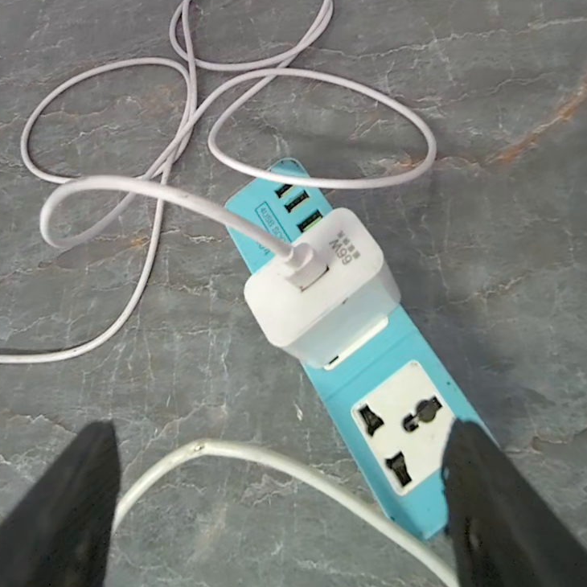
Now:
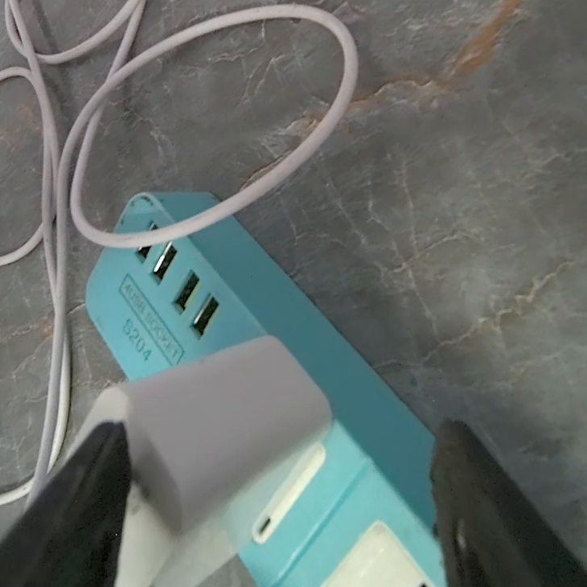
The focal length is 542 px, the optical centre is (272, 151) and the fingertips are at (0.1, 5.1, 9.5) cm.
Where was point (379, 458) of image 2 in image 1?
[421, 330]
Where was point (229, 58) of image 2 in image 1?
[348, 110]
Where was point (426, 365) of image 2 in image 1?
[437, 313]
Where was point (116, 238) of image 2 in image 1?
[267, 173]
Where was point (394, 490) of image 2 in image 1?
[428, 345]
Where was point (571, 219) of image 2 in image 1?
[537, 252]
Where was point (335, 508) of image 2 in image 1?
[386, 351]
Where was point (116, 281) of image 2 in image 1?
[255, 203]
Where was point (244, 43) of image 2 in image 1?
[361, 105]
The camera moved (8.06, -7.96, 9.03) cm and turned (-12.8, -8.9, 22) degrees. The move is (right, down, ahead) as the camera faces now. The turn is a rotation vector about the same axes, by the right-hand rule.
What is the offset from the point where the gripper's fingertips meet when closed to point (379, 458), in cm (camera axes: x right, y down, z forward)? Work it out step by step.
Match in image 1: (421, 330)
Lens distortion: small
Corrected for the turn = (421, 330) rotated by (12.8, 8.9, -22) degrees = (544, 127)
Shift in y = 127 - 458 = -331 px
Pixels from centre = 127 - 151 = -24 px
Depth = (focal length * move down - pixels from centre * move ahead) / shift = (542 * (-7.96) - (-24) * 9.03) / (-331) = (-4314.32 - (-216.72)) / (-331) = -4097.6 / (-331) = 12.4 cm
Right of the camera ≈ 2.4 cm
Down from the camera ≈ 6.6 cm
From the fingertips = (right, down, depth) - fingertips = (2.4, 6.6, 12.4) - (0.1, 5.1, 9.5) = (2.3, 1.5, 2.9) cm
Between the fingers? no
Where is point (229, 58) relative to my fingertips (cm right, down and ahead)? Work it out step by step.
Match in image 1: (348, 110)
Lens distortion: small
Corrected for the turn = (348, 110) rotated by (12.8, 8.9, -22) degrees = (393, -62)
Shift in x = 393 - 229 = 164 px
Pixels from centre = 393 - 272 = 121 px
Depth = (focal length * move right - pixels from centre * move ahead) / shift = (542 * 8.06 - 121 * 9.03) / 164 = (4368.52 - 1092.63) / 164 = 3275.89 / 164 = 20.0 cm
Right of the camera ≈ -1.6 cm
Down from the camera ≈ -3.2 cm
From the fingertips = (right, down, depth) - fingertips = (-1.6, -3.2, 20.0) - (0.1, 5.1, 9.5) = (-1.7, -8.3, 10.5) cm
Between the fingers? no
